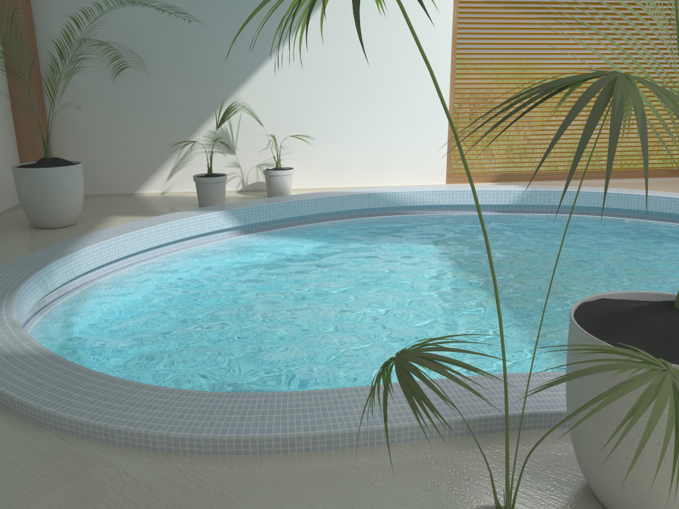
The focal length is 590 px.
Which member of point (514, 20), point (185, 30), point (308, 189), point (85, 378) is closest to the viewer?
point (85, 378)

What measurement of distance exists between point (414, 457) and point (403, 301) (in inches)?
96.4

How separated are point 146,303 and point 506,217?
15.9 feet

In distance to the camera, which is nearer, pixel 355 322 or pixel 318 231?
pixel 355 322

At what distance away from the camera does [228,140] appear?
8039 millimetres

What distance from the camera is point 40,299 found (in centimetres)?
440

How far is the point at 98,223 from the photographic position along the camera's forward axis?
20.9 feet

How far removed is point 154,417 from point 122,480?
0.30m

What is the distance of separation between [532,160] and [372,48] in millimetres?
8658

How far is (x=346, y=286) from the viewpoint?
5.05 metres

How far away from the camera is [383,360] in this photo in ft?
12.0

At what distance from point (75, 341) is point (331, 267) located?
2396mm

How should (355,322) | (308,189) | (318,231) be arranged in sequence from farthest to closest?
(308,189), (318,231), (355,322)

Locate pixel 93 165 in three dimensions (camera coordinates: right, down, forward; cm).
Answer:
(-330, -120, 789)

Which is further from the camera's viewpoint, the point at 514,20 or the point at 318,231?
the point at 514,20

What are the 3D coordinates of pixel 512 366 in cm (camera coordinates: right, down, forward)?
(106, 68, 358)

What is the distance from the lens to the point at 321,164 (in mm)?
8289

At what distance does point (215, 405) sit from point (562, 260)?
14.0ft

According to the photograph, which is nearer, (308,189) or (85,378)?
(85,378)

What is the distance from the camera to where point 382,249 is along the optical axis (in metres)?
6.21

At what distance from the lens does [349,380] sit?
3.42m

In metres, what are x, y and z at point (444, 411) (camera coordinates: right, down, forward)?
(0.44, 0.65, 2.45)

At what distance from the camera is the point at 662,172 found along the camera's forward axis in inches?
362
